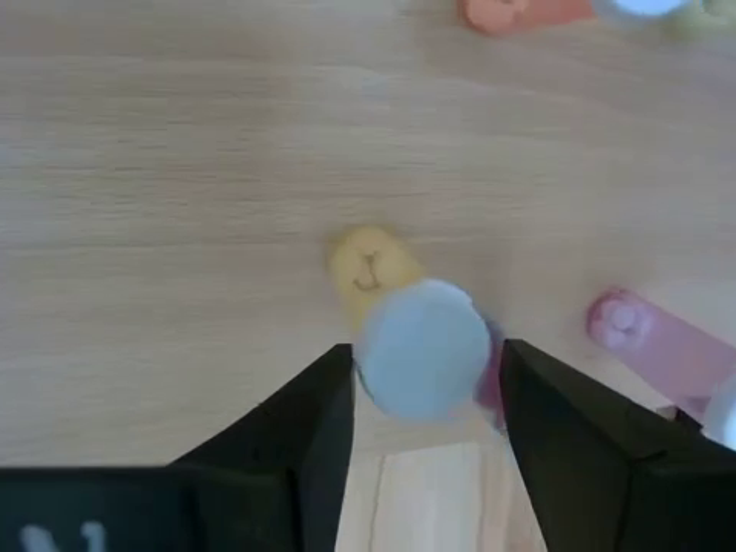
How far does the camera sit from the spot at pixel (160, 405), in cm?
15.0 cm.
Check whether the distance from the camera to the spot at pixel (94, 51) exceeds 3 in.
Yes.
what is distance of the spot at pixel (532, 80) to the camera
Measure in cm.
13.8 cm.
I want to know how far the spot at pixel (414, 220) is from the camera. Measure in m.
0.146 m.
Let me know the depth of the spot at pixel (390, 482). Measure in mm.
243 mm.
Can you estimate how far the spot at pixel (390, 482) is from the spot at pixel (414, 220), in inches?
6.0 in.
